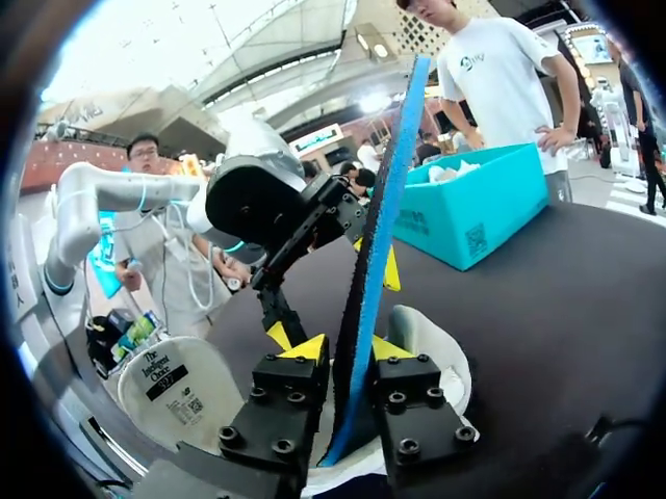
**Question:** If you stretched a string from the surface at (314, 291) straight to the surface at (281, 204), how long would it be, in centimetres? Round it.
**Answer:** 35 cm

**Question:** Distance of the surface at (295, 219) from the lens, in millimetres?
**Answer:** 191 mm

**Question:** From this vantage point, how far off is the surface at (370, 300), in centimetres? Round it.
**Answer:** 8 cm

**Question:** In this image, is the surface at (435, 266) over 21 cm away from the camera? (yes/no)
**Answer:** yes

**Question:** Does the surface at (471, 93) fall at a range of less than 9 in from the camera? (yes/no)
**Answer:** no

